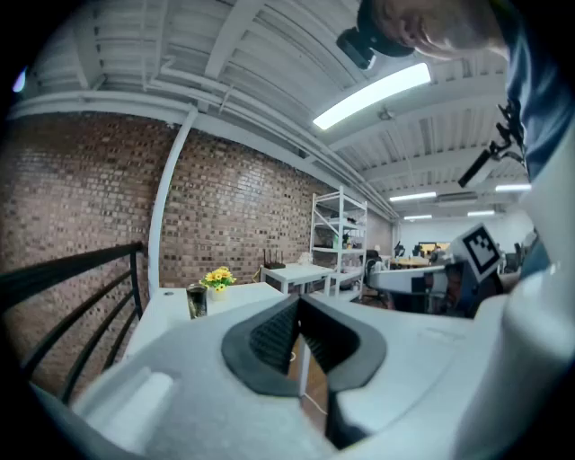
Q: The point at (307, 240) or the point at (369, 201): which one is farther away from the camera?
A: My answer is the point at (369, 201).
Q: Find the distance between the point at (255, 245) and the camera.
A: Its depth is about 170 cm.
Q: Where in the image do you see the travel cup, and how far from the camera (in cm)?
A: (197, 300), 39 cm
